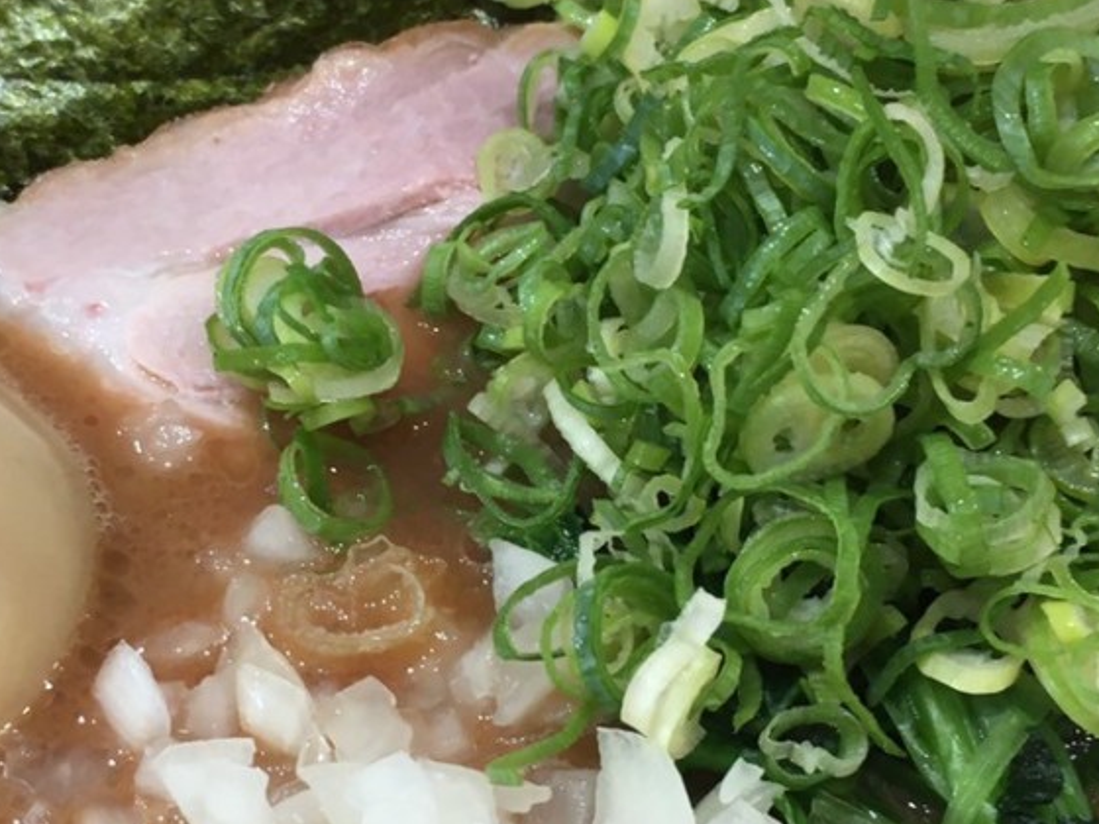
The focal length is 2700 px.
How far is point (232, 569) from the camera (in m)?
0.267
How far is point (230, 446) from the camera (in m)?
0.277
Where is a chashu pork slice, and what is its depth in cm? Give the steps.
Position in the image: (238, 187)
Endpoints: (2, 312), (558, 42)
Size in the image = √((558 − 2)² + (312 − 42)²) = 618 px
Physical size ≈ 6.6 cm
Depth = focal length × physical size ÷ size in the image = 2700 × 6.6 ÷ 618 = 28.8 cm
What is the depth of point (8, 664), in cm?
25.4
